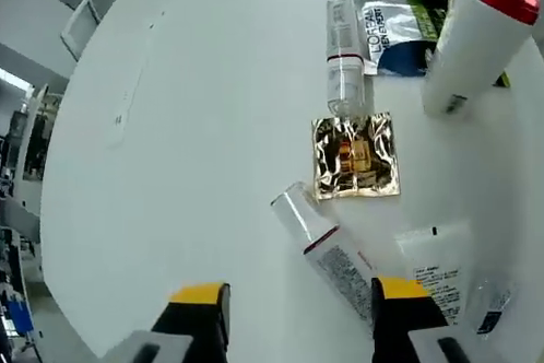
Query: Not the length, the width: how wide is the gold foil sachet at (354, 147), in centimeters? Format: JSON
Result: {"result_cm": 6.2}
